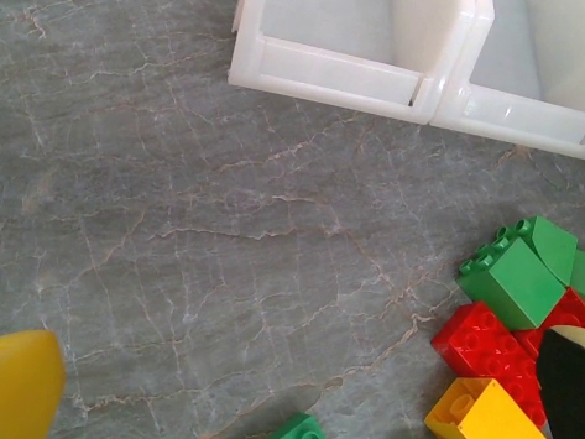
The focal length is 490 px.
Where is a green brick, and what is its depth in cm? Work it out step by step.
Pixel: (506, 277)
Endpoints: (488, 307), (540, 259)
Span in pixels = √((540 - 488)² + (307 - 259)²) = 71 px
Physical span ≈ 3.9 cm
Depth = focal length · physical span / span in pixels = 490 · 3.9 / 71 = 26.9 cm
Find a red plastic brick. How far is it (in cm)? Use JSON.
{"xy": [572, 311], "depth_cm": 27.3}
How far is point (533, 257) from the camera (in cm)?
26.8
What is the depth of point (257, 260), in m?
0.257
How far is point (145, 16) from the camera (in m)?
0.293
